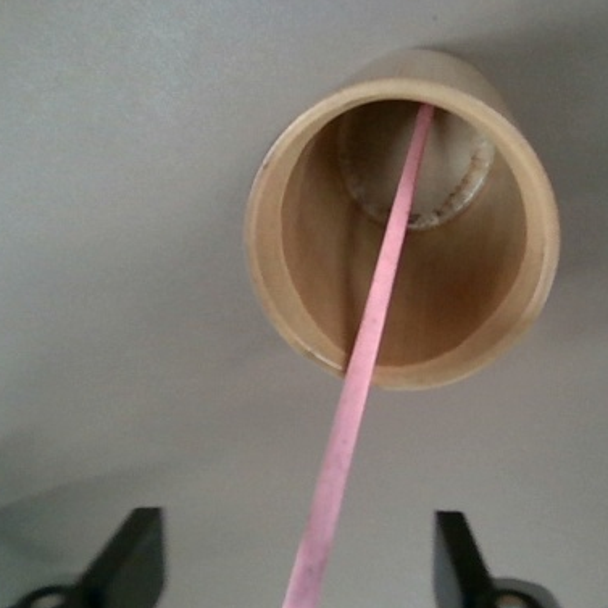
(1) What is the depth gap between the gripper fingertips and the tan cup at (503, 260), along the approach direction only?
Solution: 32 millimeters
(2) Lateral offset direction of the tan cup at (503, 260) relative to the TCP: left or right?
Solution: right
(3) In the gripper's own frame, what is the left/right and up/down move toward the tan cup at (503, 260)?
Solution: right by 59 millimeters; up by 72 millimeters
